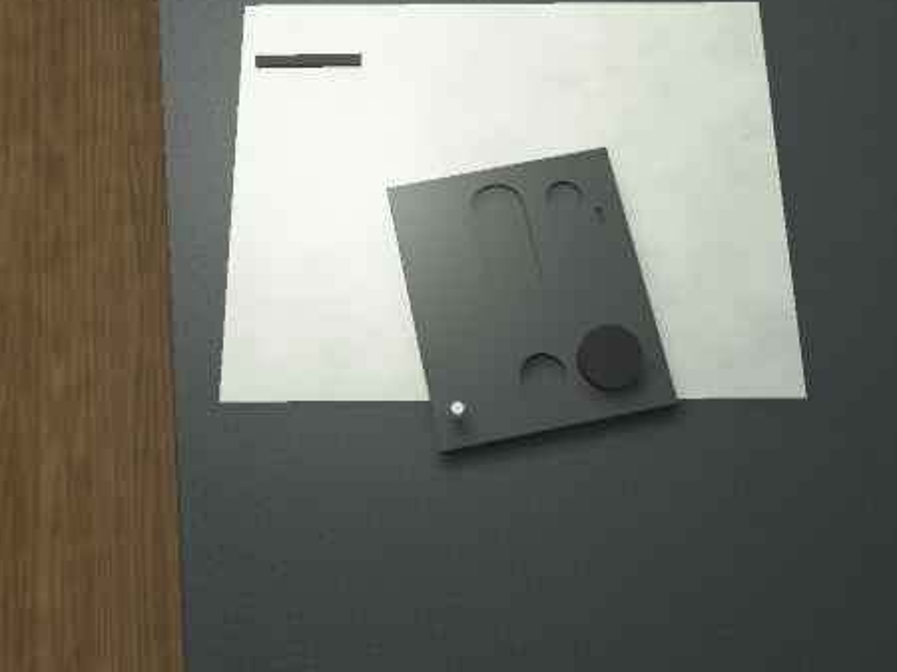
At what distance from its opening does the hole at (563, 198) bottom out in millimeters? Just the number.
5

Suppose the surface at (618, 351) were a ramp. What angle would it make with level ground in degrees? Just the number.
0

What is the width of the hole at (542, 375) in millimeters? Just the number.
34

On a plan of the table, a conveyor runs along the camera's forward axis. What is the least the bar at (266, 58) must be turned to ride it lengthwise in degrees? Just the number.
89

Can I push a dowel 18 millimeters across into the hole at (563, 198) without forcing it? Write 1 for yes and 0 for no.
1

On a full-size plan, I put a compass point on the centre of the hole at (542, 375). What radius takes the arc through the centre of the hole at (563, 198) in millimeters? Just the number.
142

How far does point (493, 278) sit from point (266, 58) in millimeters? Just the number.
266

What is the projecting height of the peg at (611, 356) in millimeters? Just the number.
10

